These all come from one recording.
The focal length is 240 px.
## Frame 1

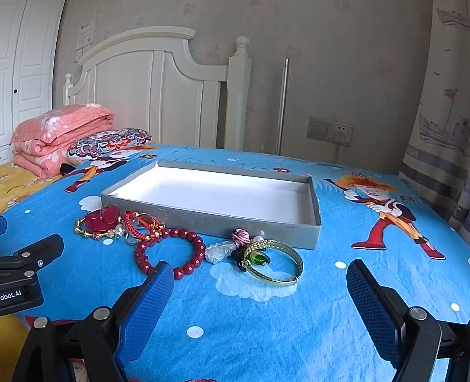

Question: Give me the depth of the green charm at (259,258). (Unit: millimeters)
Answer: 239

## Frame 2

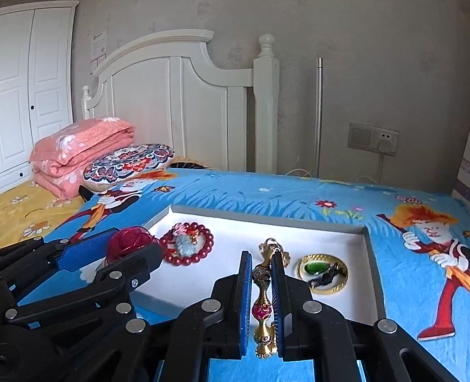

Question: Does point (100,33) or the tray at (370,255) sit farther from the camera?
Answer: point (100,33)

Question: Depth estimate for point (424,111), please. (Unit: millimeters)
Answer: 577

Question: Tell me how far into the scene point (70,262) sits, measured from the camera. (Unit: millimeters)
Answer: 129

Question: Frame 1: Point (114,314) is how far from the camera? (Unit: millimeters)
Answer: 70

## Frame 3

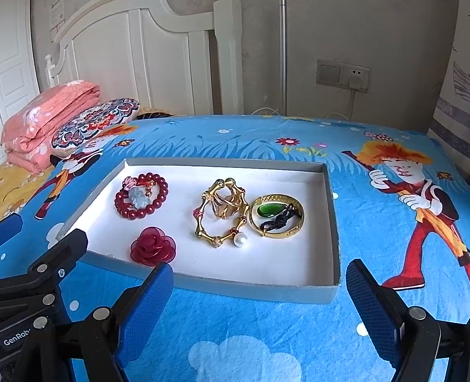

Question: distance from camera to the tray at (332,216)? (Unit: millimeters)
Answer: 219

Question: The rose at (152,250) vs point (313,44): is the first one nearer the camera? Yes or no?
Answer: yes

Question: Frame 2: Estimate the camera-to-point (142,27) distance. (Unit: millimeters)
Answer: 1088

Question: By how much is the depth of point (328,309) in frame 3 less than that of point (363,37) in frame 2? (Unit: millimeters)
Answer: 432

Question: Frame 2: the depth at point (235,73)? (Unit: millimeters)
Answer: 838

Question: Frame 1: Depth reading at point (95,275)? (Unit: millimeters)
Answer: 204

